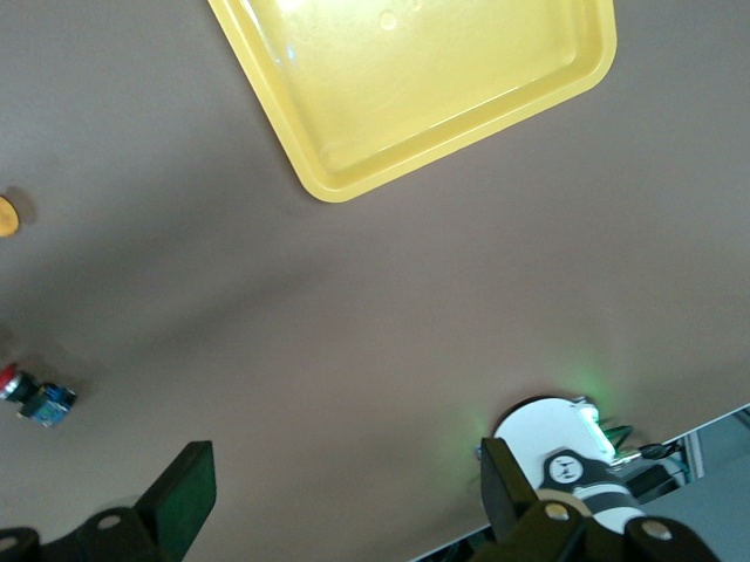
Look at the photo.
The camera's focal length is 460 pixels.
Tell me the gap between the fingertips and the yellow tray at (x=373, y=88).
(A) 24.0cm
(B) 56.7cm
(C) 36.9cm
(D) 15.6cm
C
